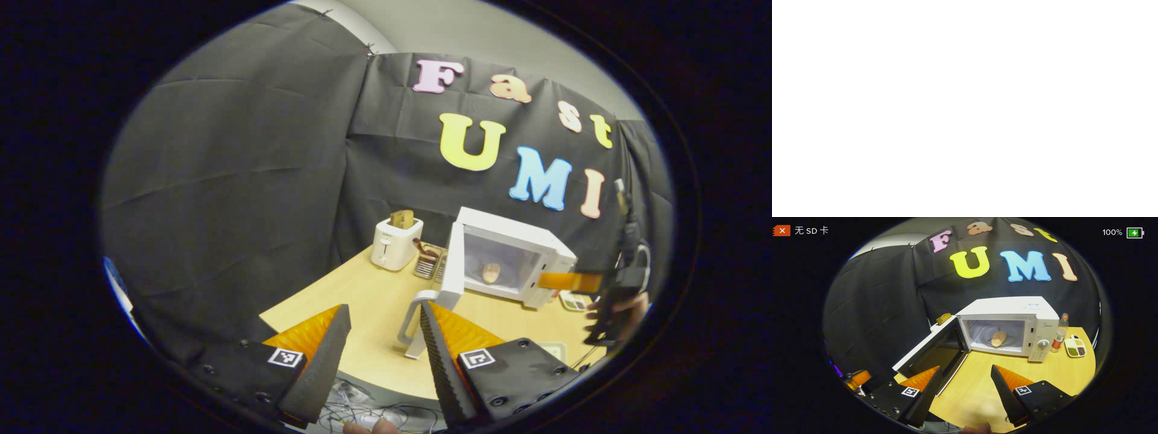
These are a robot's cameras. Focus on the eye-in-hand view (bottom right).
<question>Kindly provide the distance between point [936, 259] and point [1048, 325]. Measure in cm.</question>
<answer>Point [936, 259] and point [1048, 325] are 99.5 centimetres apart.</answer>
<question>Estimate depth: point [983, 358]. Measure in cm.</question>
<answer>The camera sees point [983, 358] at a depth of 45.0 centimetres.</answer>
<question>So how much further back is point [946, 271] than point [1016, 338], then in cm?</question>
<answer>Along the viewing axis, point [946, 271] lies beyond point [1016, 338] by 27.3 centimetres.</answer>
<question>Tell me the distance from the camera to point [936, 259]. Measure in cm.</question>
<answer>Measured from the camera, point [936, 259] is 66.7 centimetres away.</answer>
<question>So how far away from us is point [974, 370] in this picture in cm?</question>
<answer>The range from the camera to point [974, 370] is 39.6 centimetres.</answer>
